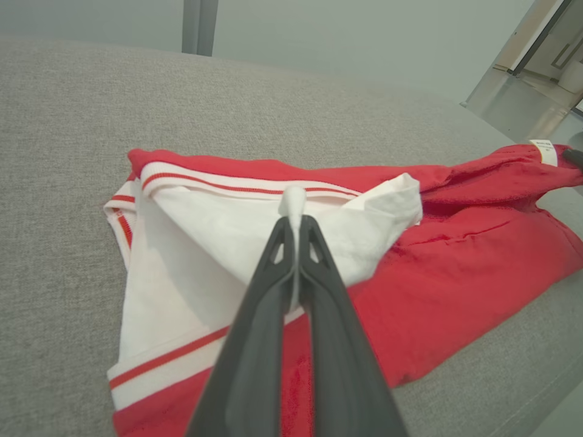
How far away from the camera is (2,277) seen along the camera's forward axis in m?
0.125

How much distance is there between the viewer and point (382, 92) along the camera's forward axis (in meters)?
0.450

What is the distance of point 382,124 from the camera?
0.359 m

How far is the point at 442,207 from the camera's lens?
246mm

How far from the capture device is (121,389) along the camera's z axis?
11.3 cm

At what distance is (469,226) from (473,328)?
7.9 cm

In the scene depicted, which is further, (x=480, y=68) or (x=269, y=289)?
(x=480, y=68)

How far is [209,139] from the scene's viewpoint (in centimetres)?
23.0

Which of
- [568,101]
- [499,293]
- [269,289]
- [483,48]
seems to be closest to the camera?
[269,289]

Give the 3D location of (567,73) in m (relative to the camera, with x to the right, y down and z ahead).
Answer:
(3.140, -1.646, 3.226)

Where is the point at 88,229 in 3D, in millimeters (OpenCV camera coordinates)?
(-106, 6, 151)

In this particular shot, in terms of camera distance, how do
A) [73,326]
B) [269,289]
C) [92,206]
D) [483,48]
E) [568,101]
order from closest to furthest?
1. [269,289]
2. [73,326]
3. [92,206]
4. [483,48]
5. [568,101]

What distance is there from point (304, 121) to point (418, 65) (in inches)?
30.79

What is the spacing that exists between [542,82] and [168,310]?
460.3cm

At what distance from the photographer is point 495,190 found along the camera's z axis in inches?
9.61

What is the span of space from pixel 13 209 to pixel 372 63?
2.977 ft

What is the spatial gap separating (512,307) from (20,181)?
12.71 inches

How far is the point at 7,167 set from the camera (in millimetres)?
158

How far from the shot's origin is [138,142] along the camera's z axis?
20.3cm

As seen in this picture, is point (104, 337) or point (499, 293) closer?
point (104, 337)

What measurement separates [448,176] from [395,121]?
158mm

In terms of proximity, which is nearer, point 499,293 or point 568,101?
point 499,293

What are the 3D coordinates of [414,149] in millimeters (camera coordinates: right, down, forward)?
(139, -78, 337)
